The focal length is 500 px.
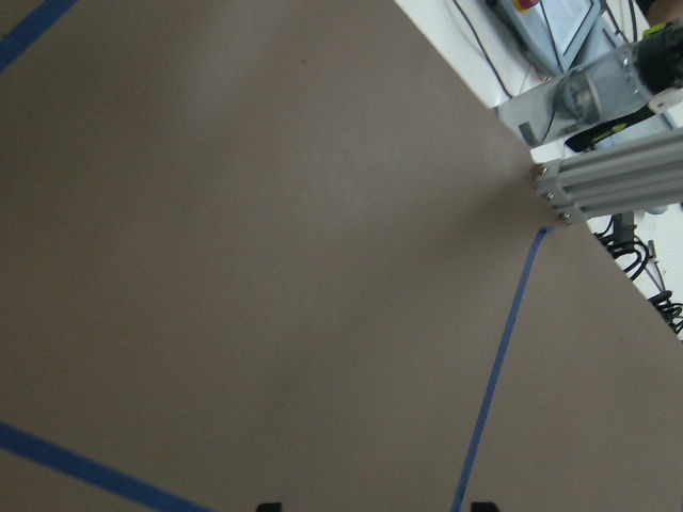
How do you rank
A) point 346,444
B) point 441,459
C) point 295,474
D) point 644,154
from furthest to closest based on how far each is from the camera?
point 644,154 → point 441,459 → point 346,444 → point 295,474

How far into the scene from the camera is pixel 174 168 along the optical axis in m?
0.279

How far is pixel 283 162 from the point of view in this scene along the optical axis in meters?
0.322

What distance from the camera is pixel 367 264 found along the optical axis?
353 mm

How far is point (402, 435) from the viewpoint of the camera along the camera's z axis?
13.67 inches

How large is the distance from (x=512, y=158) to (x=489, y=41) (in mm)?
269

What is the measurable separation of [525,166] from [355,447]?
0.316 metres

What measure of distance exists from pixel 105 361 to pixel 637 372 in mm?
574

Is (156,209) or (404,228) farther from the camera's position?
(404,228)

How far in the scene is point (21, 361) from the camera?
22.6 centimetres

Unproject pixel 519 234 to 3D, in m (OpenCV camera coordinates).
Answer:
(0.166, -0.023, 0.466)

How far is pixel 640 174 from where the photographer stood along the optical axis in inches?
16.39

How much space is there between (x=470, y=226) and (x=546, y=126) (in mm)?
230

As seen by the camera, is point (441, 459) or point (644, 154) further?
point (644, 154)

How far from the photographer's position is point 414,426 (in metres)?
0.356

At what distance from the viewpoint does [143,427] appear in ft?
0.830

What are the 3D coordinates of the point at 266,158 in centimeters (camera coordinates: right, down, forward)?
(-4.8, -6.4, 31.5)

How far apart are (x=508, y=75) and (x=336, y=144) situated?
0.432 metres

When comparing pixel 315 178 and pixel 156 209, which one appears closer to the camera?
pixel 156 209

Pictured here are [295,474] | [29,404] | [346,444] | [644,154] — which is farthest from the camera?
[644,154]

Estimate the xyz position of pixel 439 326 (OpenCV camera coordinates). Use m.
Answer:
(0.076, 0.053, 0.387)

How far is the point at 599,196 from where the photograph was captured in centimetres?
45.5

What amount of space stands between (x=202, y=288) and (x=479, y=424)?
0.253m
